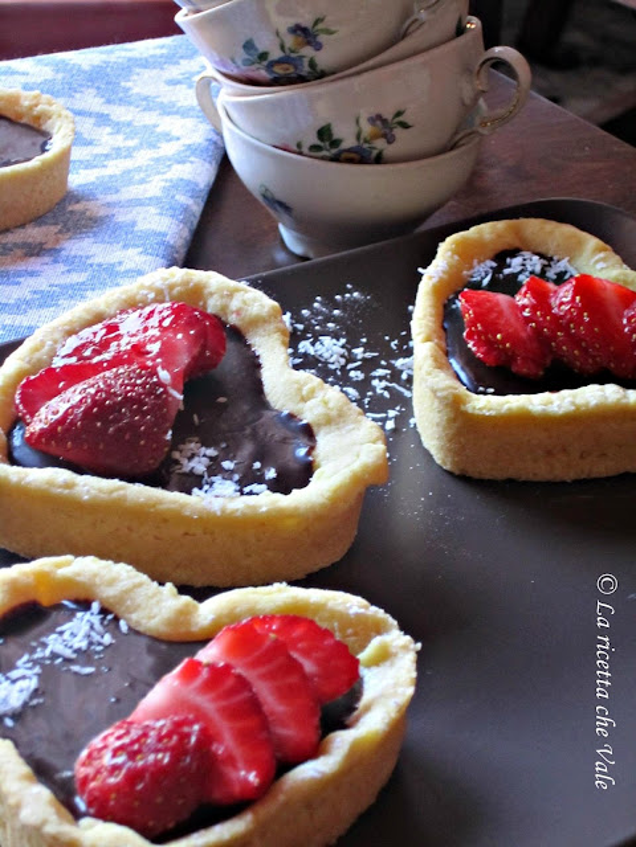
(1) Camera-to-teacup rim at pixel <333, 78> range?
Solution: 61 cm
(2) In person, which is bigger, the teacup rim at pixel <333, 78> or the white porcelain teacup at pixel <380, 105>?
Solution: The white porcelain teacup
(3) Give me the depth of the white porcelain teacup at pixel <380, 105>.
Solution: 62 cm
